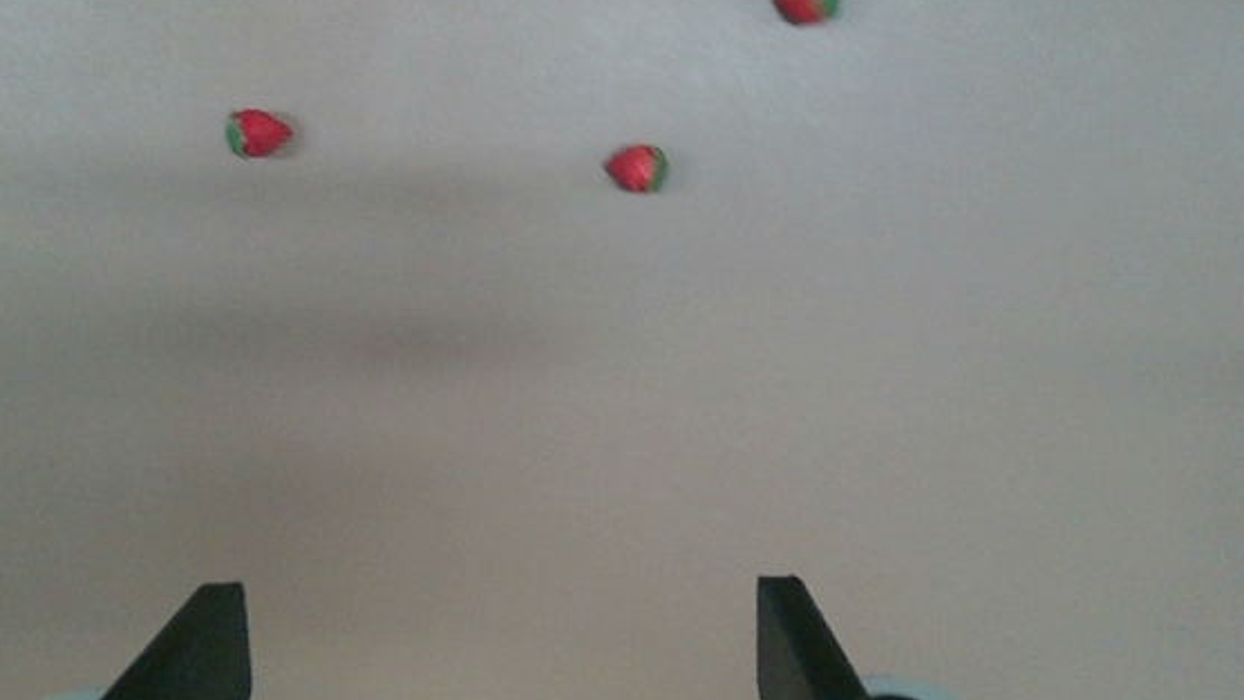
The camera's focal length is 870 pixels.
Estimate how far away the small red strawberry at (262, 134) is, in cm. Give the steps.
Real size: about 3.8 cm
Edges: (227, 134), (291, 134)
Size in the image = 291 - 227 = 64 px
Depth = focal length * real size / size in the image = 870 * 3.8 / 64 = 51.7 cm
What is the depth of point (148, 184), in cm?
55.4
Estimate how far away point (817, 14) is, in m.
0.510
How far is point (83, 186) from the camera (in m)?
0.554
